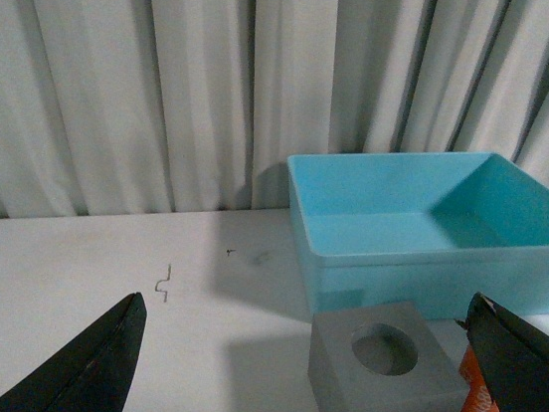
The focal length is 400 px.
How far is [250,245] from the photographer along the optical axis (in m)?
0.561

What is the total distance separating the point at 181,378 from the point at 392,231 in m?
0.366

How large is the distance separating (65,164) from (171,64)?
0.231 meters

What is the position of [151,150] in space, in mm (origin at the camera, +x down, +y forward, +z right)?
(-80, 570, -178)

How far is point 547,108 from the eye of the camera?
59.8 centimetres

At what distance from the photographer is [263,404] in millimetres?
352

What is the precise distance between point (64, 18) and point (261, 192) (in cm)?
34.4

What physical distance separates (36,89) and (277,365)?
456 mm

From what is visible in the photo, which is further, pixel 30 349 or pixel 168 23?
pixel 168 23

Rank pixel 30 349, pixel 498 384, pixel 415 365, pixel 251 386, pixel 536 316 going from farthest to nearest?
pixel 536 316 → pixel 30 349 → pixel 251 386 → pixel 415 365 → pixel 498 384

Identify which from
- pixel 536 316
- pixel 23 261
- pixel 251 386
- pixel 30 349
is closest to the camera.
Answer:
pixel 251 386

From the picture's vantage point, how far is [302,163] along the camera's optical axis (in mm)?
582

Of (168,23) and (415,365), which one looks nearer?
(415,365)

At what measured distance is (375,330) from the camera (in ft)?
1.078

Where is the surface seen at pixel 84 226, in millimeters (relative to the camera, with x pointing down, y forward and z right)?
(31, 600, -294)

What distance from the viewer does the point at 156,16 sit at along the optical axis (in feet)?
1.509

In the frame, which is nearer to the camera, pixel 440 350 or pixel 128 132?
pixel 440 350

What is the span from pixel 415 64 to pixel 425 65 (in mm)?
13

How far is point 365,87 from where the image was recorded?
56.0 cm

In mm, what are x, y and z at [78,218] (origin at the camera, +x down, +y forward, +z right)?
(20, 620, -313)

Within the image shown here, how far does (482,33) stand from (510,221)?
9.97 inches

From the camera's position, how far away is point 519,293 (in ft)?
1.392

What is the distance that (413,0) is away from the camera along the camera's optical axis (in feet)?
1.609
